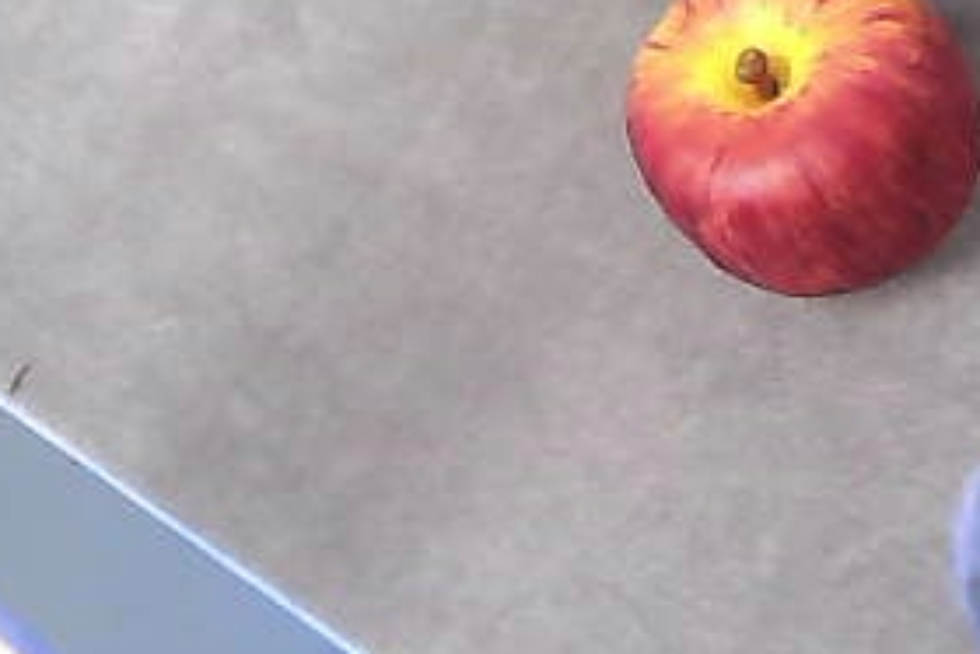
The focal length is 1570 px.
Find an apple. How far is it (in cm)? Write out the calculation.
Location: (803, 99)
Edge pixels: (689, 237), (927, 0)
Span in the image = sqrt((927 - 689)^2 + (237 - 0)^2) = 336 px
True span: about 6.7 cm
Distance from the camera = focal length * true span / span in the image = 1570 * 6.7 / 336 = 31.3 cm
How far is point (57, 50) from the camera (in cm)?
49.9
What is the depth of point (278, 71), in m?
0.456
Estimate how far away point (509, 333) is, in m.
0.393
